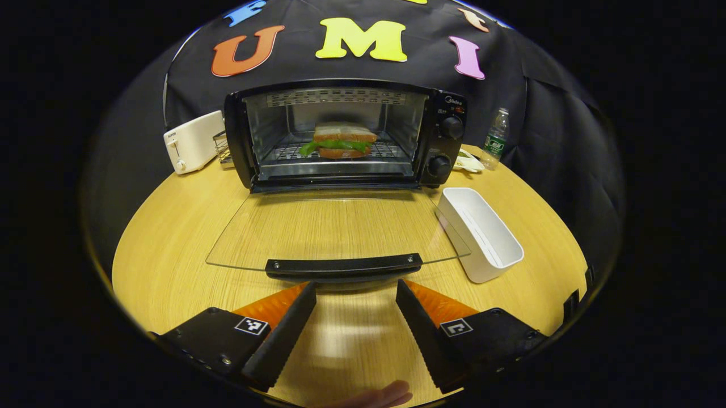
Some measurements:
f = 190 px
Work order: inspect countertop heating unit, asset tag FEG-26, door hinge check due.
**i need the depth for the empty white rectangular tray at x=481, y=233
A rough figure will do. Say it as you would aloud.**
Twenty-one centimetres.

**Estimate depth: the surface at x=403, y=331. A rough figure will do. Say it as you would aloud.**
Twelve centimetres.

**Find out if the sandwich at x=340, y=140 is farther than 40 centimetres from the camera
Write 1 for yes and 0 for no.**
0

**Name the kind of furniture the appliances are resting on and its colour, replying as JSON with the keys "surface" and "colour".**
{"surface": "table", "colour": "light wood"}

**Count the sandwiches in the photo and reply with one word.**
One

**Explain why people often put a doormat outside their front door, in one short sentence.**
It lets people wipe dirt off their shoes before going inside.

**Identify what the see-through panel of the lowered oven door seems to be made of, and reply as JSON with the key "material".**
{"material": "glass"}

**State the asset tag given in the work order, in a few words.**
Asset tag FEG-26

